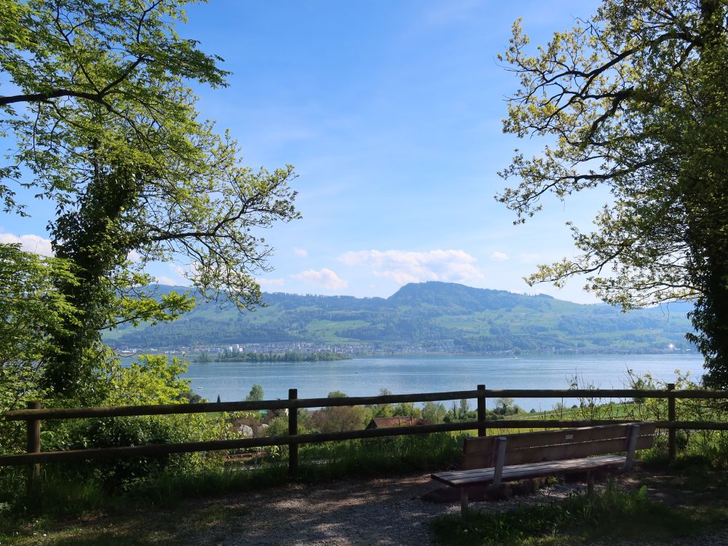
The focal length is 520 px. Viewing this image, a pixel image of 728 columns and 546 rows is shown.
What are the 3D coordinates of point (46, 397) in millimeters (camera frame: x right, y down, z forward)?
(-5669, 2215, 9242)

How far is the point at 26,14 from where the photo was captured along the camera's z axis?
6.49 m

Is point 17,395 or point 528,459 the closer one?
point 528,459

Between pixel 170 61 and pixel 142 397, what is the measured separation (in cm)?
764

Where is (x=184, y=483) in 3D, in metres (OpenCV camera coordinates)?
(-2.19, 2.56, 6.32)

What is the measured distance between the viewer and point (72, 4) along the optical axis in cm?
697

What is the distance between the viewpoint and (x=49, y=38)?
21.7 feet

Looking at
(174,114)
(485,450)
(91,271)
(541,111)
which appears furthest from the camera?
(541,111)

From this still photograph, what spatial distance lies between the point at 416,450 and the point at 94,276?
754cm

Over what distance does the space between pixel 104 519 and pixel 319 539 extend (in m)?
2.42

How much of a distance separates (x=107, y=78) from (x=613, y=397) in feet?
28.8

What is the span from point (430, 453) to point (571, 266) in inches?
304

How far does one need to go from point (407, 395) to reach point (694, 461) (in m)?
4.44

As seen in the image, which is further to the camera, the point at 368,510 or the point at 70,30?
the point at 70,30

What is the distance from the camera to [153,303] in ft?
41.1

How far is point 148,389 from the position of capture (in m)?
12.0

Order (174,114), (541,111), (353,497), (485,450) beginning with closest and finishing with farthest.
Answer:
(485,450)
(353,497)
(174,114)
(541,111)

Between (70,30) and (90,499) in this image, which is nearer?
(90,499)

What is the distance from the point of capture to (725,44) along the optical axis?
25.4 feet

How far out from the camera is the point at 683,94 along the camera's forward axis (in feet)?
26.2

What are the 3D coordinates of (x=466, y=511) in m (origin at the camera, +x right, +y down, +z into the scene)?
(0.99, 2.32, 5.04)

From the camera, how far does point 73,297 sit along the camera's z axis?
948 cm

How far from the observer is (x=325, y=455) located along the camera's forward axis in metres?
7.80
